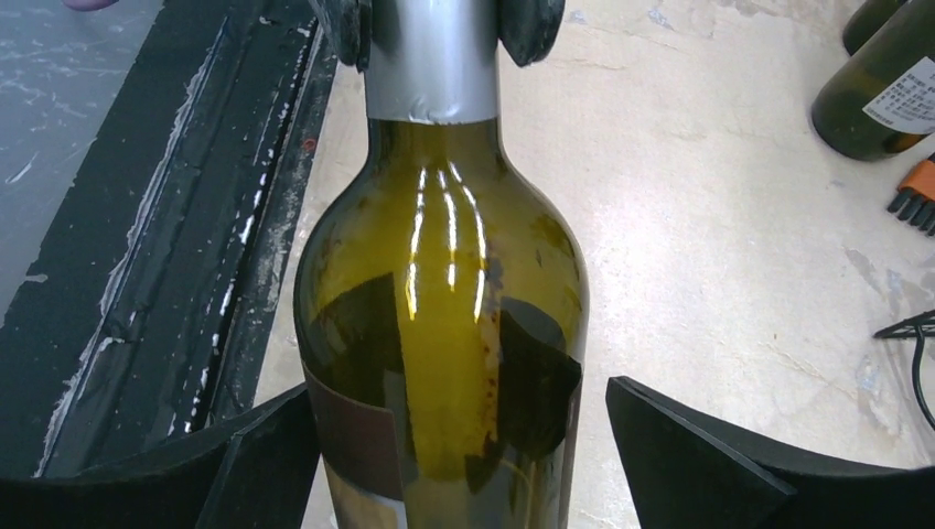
Operator: How far does the TCP still need to travel forward to reach the level of the white label located at (x=901, y=109) (centimetres)?
Robot: around 20.9cm
Operator: Do I correct left or right to get aligned with the white label located at (x=901, y=109)?
Robot: right
Operator: tool tip to the bottle located at (x=442, y=280), distance please
(in centimetres)
Robot: around 6.6cm
